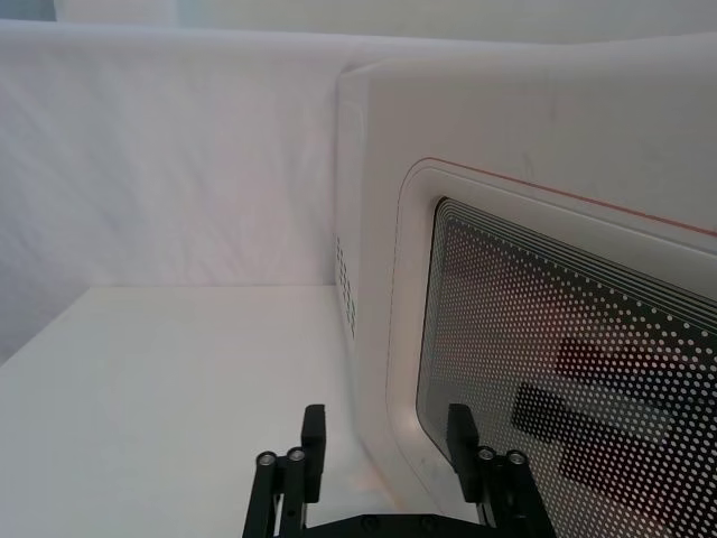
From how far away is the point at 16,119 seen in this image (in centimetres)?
46.5

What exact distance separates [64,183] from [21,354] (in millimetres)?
197

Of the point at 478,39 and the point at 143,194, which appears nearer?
the point at 143,194

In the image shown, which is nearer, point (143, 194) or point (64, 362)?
point (64, 362)

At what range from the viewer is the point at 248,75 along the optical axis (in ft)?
1.560

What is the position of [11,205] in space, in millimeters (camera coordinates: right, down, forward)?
(-399, -73, 500)

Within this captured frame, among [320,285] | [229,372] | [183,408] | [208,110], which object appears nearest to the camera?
[183,408]

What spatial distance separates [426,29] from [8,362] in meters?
0.600

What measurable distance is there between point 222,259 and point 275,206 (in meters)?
0.097

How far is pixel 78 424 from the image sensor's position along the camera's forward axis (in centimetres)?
34.1

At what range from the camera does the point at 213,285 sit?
22.49 inches

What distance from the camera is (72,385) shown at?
381 millimetres

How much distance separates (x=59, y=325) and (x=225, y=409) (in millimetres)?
235

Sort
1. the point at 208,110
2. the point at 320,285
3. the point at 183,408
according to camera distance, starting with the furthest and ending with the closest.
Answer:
the point at 320,285
the point at 208,110
the point at 183,408

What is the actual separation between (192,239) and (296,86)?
0.725 ft

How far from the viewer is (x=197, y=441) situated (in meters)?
0.335

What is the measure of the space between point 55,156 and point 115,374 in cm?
26.4

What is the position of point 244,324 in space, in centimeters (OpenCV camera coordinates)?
(-12.9, 6.1, 49.0)

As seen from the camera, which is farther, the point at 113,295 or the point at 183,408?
the point at 113,295

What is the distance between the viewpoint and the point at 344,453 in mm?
335

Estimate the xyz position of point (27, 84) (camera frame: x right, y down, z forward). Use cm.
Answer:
(-34.4, -19.0, 45.3)

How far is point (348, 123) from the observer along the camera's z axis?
44.3 centimetres

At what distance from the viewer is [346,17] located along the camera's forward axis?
56.8 cm
